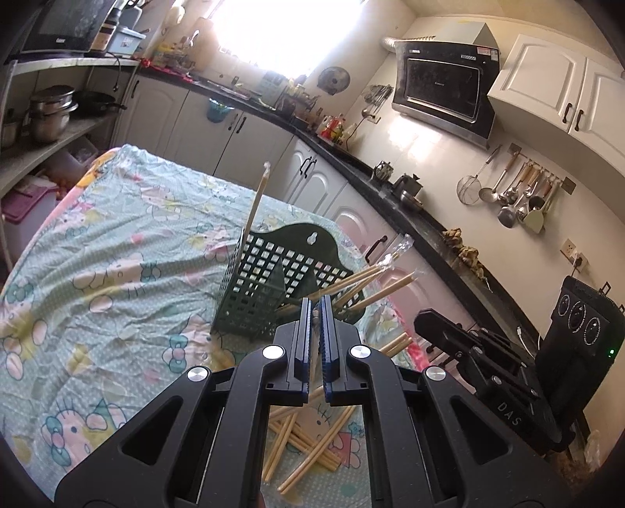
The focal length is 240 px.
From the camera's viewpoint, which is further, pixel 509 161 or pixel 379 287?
pixel 509 161

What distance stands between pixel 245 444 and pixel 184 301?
295mm

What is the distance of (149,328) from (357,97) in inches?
96.53

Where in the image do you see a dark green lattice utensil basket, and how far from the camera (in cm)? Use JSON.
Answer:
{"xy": [249, 301], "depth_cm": 26.1}

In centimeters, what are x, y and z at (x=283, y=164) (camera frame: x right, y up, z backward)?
(-20.5, 59.8, -162.6)

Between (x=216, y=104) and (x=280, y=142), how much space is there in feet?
1.830

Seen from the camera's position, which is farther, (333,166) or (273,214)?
(333,166)

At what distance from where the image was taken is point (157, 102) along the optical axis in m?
1.077

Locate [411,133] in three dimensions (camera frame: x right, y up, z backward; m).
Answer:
(0.695, 0.809, -1.450)

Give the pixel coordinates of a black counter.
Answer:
[410,219]

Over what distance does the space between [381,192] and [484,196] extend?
0.561 meters

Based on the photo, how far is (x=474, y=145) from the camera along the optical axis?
104.1 cm

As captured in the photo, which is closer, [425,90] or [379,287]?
[379,287]

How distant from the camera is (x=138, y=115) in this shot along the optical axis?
3.508ft

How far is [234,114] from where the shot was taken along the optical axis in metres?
1.342

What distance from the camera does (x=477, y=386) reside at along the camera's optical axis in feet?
0.310

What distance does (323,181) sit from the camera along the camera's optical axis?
1188 millimetres

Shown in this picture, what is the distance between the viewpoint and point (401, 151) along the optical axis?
149.6 cm

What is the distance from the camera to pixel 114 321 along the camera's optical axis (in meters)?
0.198

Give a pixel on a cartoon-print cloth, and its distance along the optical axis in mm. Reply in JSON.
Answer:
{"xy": [116, 254], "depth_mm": 259}
